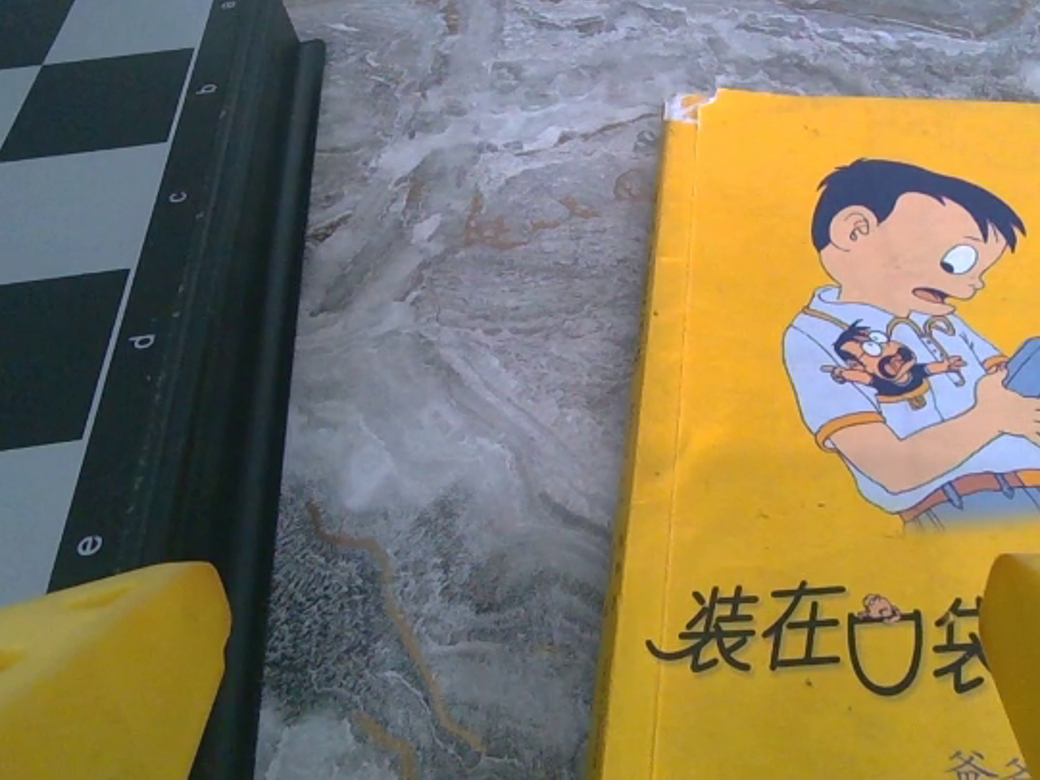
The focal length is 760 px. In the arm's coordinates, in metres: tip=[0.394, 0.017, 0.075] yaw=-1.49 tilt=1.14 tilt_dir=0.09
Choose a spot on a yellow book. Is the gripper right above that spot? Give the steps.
Yellow book: at (914, 371)
Spot straight below the gripper: (604, 695)
Error right in the picture ≈ 0.067 m
Error up in the picture ≈ 0.064 m
Picture right, in the arm's axes = (cos(yaw), sin(yaw)) = (cos(-1.49), sin(-1.49)) = (0.081, -0.997)
Picture up, in the arm's axes = (-sin(yaw), cos(yaw)) = (0.997, 0.081)
Move = error right × picture right + error up × picture up = 0.067 × (0.081, -0.997) + 0.064 × (0.997, 0.081) = (0.069, -0.062) m
Goal = tip + move = (0.394, 0.017) + (0.069, -0.062) = (0.463, -0.045) m
Distance to move = √(0.069² + (-0.062)²) = 0.093 m
Lined up (within 0.02 m)? 0.093 ≥ 0.02, so no
